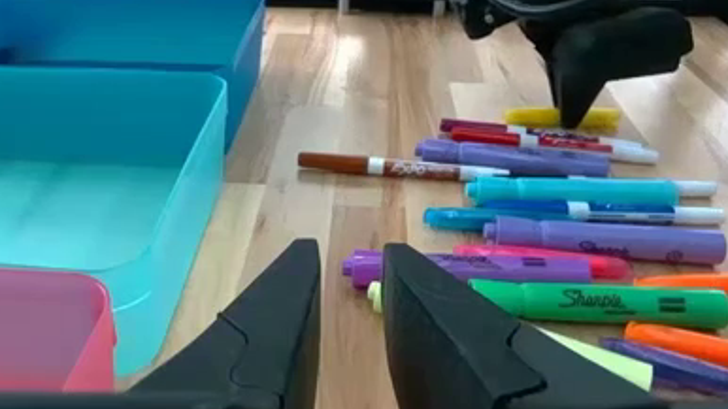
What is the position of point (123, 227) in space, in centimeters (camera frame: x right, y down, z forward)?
(-14.0, 1.3, 34.3)

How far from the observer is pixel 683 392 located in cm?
27.7

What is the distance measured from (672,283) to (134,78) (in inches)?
12.48

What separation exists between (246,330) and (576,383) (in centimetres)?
3.6

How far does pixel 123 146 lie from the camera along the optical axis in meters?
0.389

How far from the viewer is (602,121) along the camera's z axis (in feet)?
1.569

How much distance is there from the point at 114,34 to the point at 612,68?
41.4 centimetres

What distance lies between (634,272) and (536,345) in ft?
0.963

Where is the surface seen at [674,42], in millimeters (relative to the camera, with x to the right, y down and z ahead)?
(175, -93, 358)

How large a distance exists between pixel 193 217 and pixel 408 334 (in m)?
0.238

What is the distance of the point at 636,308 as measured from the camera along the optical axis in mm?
298

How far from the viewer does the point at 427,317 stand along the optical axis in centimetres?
8.3

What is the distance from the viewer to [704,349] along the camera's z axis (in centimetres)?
28.6

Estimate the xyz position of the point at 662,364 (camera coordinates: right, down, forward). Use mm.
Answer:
(127, 68, 278)

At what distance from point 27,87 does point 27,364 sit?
20.8cm

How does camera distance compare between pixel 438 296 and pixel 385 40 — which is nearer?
pixel 438 296

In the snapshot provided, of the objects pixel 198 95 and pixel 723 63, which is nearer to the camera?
pixel 198 95

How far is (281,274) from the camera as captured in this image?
90mm

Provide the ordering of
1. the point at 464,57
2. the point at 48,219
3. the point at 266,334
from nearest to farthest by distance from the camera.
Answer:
1. the point at 266,334
2. the point at 48,219
3. the point at 464,57

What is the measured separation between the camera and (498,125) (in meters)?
0.447

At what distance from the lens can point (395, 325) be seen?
0.099m

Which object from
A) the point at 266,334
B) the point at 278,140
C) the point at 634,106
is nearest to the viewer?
the point at 266,334

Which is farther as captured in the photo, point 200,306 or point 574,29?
point 574,29
